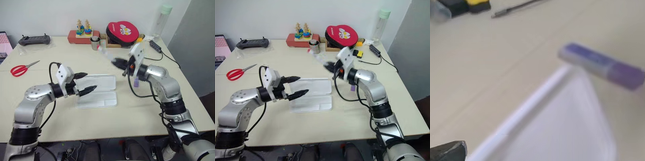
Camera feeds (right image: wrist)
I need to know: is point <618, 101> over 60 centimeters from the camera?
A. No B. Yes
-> A
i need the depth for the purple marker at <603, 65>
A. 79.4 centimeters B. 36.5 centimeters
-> B
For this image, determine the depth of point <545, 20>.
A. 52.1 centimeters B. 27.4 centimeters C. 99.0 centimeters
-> A
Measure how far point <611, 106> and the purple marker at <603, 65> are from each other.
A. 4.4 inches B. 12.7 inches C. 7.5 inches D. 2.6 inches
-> D
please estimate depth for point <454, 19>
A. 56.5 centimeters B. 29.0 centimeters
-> A
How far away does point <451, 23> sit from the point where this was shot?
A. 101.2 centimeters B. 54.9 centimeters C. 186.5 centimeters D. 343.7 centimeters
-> B
